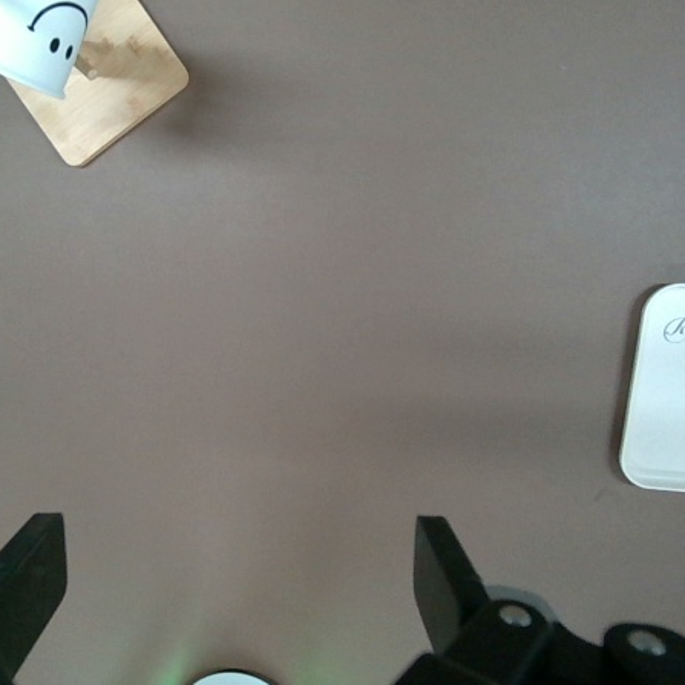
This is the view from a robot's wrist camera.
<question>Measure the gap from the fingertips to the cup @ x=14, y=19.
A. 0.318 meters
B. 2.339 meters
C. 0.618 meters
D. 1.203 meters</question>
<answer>A</answer>
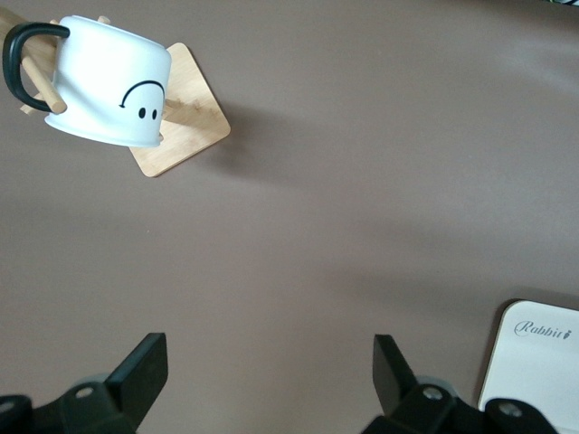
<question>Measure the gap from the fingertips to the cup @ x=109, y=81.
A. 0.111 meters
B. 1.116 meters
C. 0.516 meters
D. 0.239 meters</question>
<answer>D</answer>
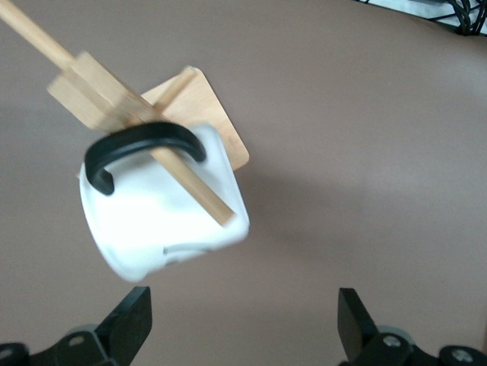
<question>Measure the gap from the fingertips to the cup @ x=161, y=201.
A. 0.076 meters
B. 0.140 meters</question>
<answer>A</answer>
